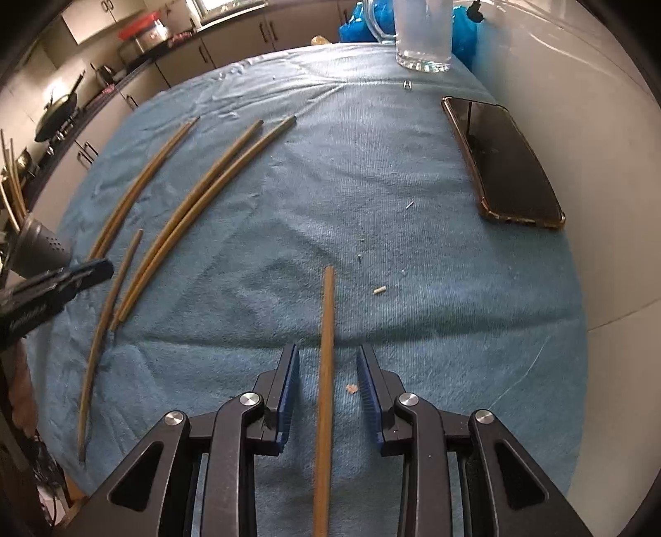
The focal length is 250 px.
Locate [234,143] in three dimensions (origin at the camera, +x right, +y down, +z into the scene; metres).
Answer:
(-0.086, -0.134, 0.202)

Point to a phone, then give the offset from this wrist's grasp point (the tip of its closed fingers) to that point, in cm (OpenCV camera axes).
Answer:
(503, 165), offset (13.9, -13.2, 1.8)

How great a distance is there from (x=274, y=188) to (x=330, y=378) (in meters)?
0.137

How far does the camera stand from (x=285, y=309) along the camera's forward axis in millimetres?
142

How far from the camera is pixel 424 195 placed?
15.6cm

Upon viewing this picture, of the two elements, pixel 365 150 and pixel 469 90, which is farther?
pixel 469 90

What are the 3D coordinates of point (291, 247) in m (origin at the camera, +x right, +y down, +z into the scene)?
(-0.021, -0.023, 0.156)

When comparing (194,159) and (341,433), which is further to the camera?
(194,159)

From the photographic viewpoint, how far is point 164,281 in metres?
0.164

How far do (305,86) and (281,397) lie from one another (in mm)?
316

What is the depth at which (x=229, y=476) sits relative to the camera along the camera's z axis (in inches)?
1.81

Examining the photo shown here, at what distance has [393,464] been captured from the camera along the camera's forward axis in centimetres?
10.1

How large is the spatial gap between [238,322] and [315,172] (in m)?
0.120

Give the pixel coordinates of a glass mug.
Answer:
(421,37)

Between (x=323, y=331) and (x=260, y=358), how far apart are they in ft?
0.128

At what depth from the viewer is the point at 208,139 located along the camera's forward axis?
222 mm

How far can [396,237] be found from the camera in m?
0.148

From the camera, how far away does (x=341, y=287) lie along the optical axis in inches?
5.59

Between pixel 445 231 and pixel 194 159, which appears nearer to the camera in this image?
pixel 445 231
